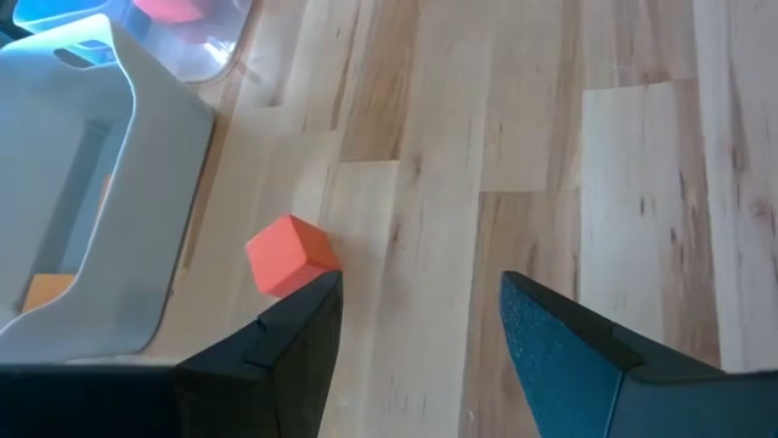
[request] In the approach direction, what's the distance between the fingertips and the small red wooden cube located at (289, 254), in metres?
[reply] 0.071 meters.
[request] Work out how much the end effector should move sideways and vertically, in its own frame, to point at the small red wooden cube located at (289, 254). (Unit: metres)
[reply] Left 0.058 meters and down 0.022 meters.
